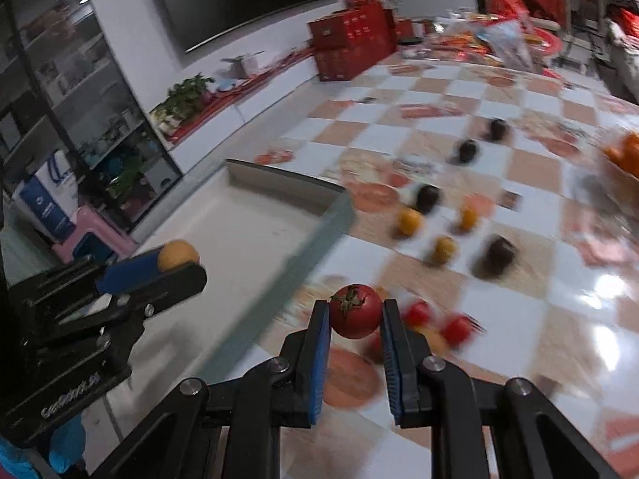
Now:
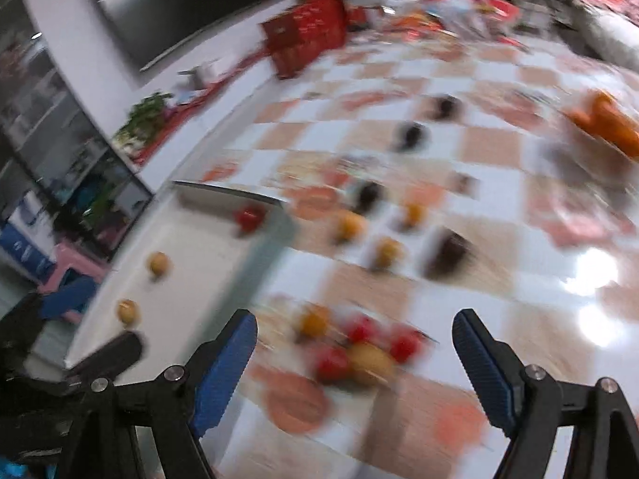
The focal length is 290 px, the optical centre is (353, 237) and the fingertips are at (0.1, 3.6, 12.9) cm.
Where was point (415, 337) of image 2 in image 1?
[468, 326]
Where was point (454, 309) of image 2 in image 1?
[498, 305]
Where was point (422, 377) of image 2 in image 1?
[469, 362]
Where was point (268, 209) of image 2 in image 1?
[334, 196]
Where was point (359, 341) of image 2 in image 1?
[415, 325]
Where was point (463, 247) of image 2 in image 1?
[513, 253]
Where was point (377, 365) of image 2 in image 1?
[432, 348]
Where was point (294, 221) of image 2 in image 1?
[353, 211]
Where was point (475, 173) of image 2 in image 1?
[520, 191]
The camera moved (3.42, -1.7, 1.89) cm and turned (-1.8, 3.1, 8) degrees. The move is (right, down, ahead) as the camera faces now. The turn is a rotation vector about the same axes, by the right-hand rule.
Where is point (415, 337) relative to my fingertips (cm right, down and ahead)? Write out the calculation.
In image 1: (468, 326)
Lens distortion: too large to triangulate
Depth by eye ≈ 15.8 cm
Right of the camera ≈ 3.6 cm
Down from the camera ≈ 5.8 cm
From the fingertips = (right, down, depth) - fingertips = (3.6, 5.8, 15.8) - (0.1, 3.6, 12.9) = (3.5, 2.2, 2.9) cm
If I closed now, would that point be between the fingertips? no
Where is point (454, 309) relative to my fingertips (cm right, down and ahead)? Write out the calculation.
In image 1: (498, 305)
Lens distortion: large, but it has little effect on this depth
Corrected for the turn = (498, 305) rotated by (1.8, -3.1, -8) degrees = (485, 275)
Disparity in y = 275 - 309 = -34 px
Pixels from centre = 275 - 237 = 38 px
Depth = (focal length · move down - pixels from centre · move ahead) / disparity = (290 · (-1.7) - 38 · 1.89) / (-34) = (-493 - 71.82) / (-34) = -564.82 / (-34) = 16.6 cm
Right of the camera ≈ 6.2 cm
Down from the camera ≈ 4.4 cm
From the fingertips = (right, down, depth) - fingertips = (6.2, 4.4, 16.6) - (0.1, 3.6, 12.9) = (6.1, 0.8, 3.7) cm
If I closed now, would that point be between the fingertips? no
